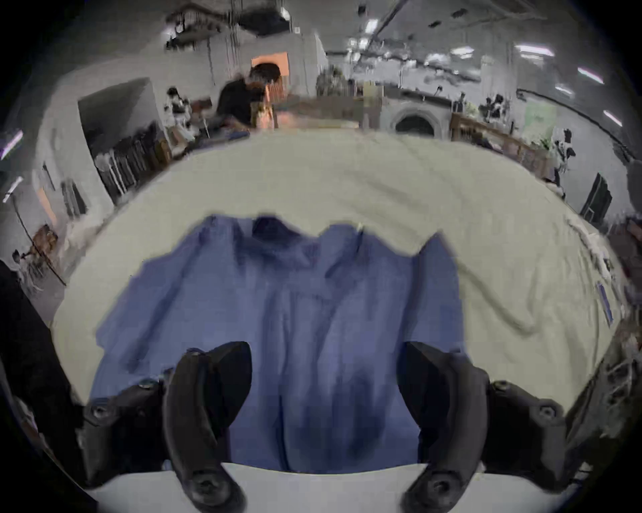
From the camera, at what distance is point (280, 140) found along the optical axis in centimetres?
52.8

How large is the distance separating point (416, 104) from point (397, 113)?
16.9 centimetres

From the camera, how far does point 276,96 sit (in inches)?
43.65

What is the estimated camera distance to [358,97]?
3.572ft

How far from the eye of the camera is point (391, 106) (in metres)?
1.043

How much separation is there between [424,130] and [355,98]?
23.33 inches

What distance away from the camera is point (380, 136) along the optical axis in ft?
1.906

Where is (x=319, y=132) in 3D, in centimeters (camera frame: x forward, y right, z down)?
(59.4, -0.6, -45.3)

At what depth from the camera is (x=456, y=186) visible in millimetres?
350

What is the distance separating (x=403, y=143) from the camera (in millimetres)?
540

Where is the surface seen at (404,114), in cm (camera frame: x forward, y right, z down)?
(107.5, 61.9, -106.9)

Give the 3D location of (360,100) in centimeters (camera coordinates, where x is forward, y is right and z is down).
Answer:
(112.8, 30.1, -121.0)

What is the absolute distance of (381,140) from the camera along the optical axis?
543mm

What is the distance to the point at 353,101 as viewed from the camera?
114.5 cm
